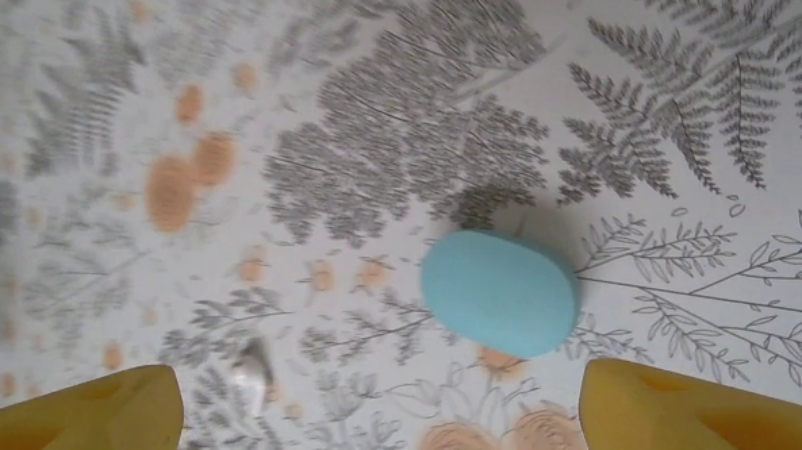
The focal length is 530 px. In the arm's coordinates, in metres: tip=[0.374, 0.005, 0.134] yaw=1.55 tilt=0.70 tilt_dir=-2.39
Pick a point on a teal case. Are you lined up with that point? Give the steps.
Teal case: at (499, 292)
Going straight down, the gripper lands at: (529, 296)
Error right in the image ≈ -0.011 m
Error up in the image ≈ 0.001 m
Image right, in the arm's axes = (cos(yaw), sin(yaw)) = (cos(1.55), sin(1.55)) = (0.021, 1.000)
Image up, in the arm's axes = (-sin(yaw), cos(yaw)) = (-1.000, 0.021)
Move = error right × image right + error up × image up = -0.011 × (0.021, 1.000) + 0.001 × (-1.000, 0.021) = (-0.001, -0.011) m
Goal = tip + move = (0.374, 0.005) + (-0.001, -0.011) = (0.373, -0.006) m
Length of the move = √((-0.001)² + (-0.011)²) = 0.011 m
Lined up (within 0.02 m)? 0.011 < 0.02, so yes
